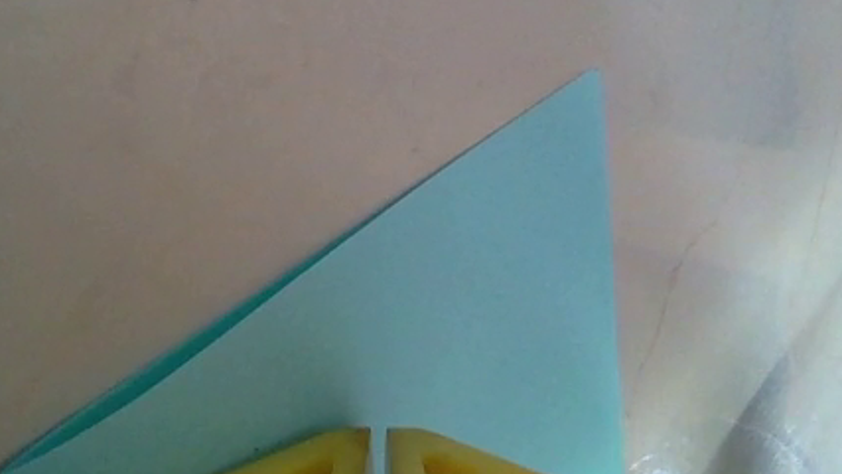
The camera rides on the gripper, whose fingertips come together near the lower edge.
* **TCP to the paper at [460, 316] along tool axis (millimeters):** 18
* **wrist-cam gripper alignment to the paper at [460, 316] (millimeters; positive means right and down):** (12, -9)
